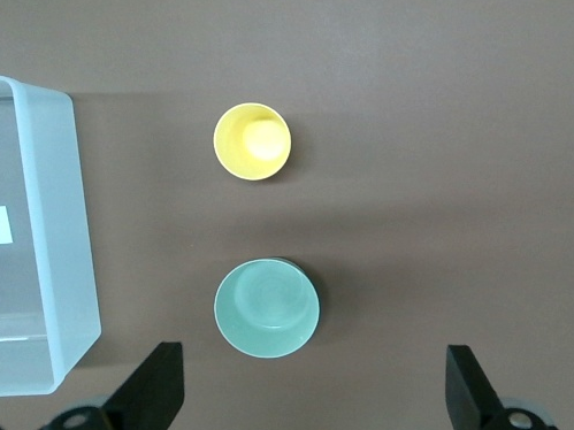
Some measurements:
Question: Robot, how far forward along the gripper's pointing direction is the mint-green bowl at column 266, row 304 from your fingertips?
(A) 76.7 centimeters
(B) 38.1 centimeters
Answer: B

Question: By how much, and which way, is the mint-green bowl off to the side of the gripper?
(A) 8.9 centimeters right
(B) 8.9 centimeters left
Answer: B

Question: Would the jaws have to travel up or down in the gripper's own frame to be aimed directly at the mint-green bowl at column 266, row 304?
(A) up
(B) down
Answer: B

